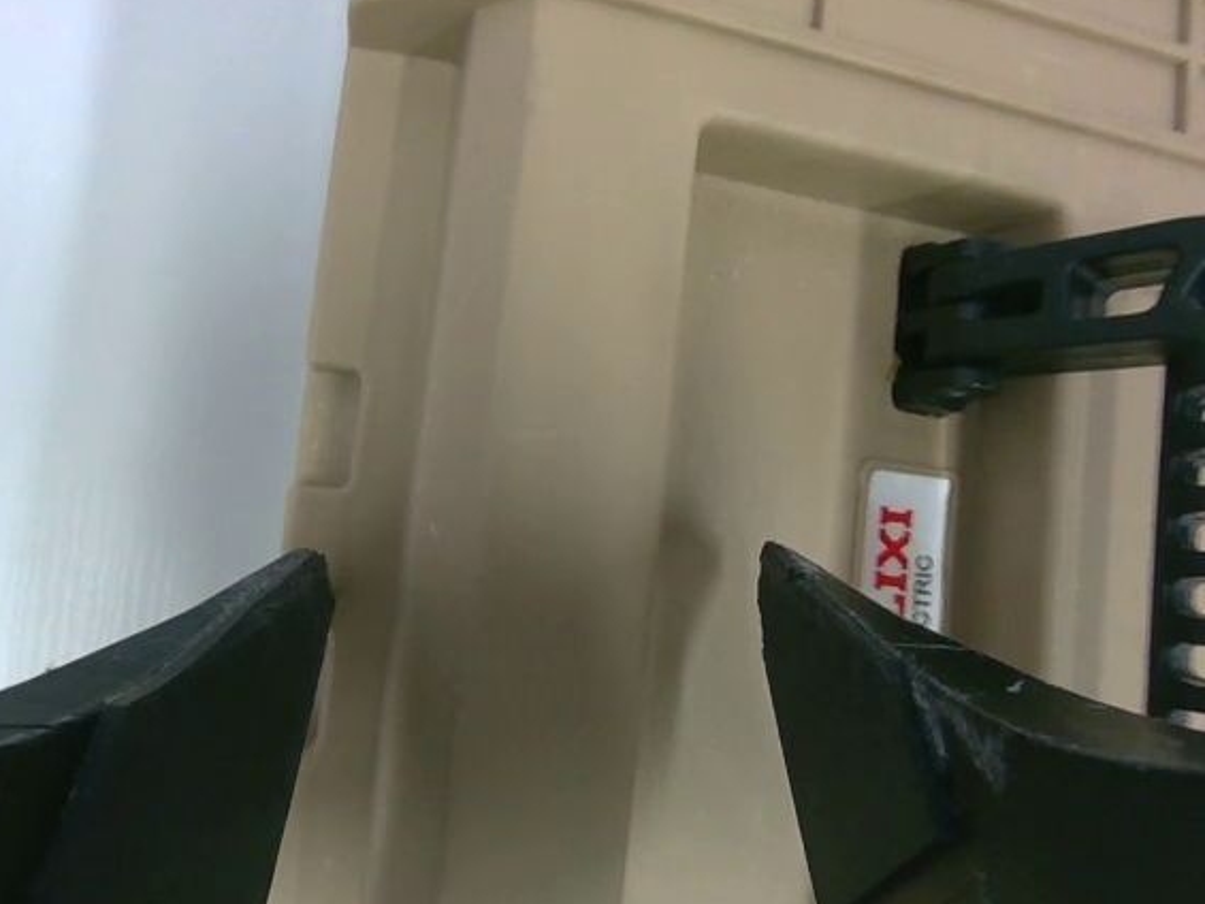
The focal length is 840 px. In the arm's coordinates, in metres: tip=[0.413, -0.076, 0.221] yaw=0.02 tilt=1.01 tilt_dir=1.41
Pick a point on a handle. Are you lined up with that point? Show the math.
Handle: at (1056, 303)
Spot straight below the gripper: (538, 571)
Error right in the picture ≈ 0.089 m
Error up in the picture ≈ 0.047 m
Picture right, in the arm's axes = (cos(yaw), sin(yaw)) = (cos(0.02), sin(0.02)) = (1.000, 0.020)
Picture up, in the arm's axes = (-sin(yaw), cos(yaw)) = (-0.020, 1.000)
Move = error right × picture right + error up × picture up = 0.089 × (1.000, 0.020) + 0.047 × (-0.020, 1.000) = (0.088, 0.049) m
Target = tip + move = (0.413, -0.076) + (0.088, 0.049) = (0.501, -0.027) m
Distance to move = √(0.088² + 0.049²) = 0.101 m
Lined up (within 0.02 m)? 0.101 ≥ 0.02, so no
